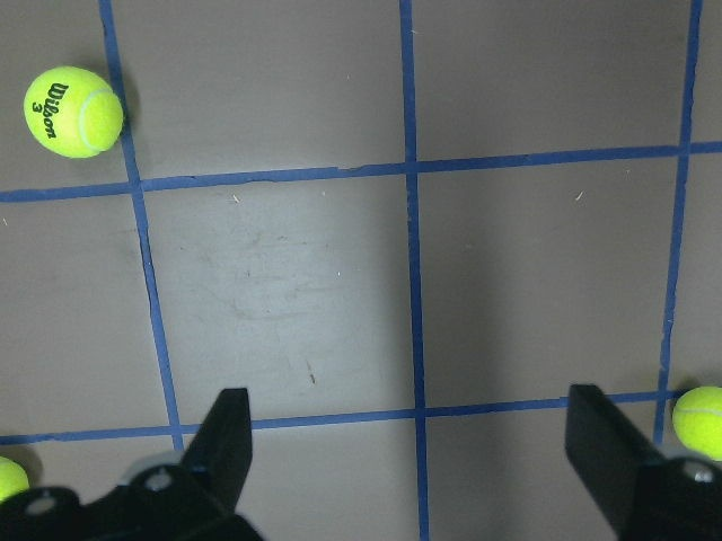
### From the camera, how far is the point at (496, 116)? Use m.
About 0.447 m

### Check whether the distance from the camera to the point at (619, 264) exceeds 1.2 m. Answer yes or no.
No

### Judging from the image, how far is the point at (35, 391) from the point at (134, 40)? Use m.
About 0.335 m

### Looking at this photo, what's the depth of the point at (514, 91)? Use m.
About 0.442 m

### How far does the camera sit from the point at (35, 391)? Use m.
About 0.497 m

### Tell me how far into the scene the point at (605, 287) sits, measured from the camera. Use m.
About 0.489 m

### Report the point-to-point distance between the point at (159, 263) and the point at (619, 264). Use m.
About 0.416 m

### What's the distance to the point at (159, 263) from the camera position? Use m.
About 0.469 m

